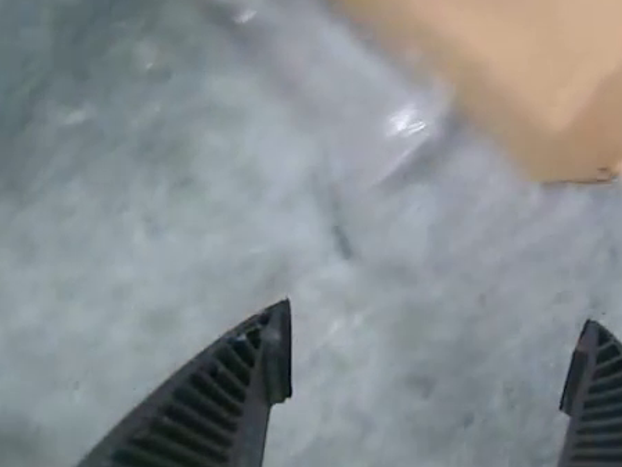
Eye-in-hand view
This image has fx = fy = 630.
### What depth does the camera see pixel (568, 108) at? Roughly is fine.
244 mm, roughly.

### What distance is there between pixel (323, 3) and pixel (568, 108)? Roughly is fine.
roughly 105 mm

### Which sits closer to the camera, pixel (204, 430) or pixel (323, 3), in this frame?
Pixel (204, 430).

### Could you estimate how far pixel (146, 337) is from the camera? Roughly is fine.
Its depth is about 229 mm.

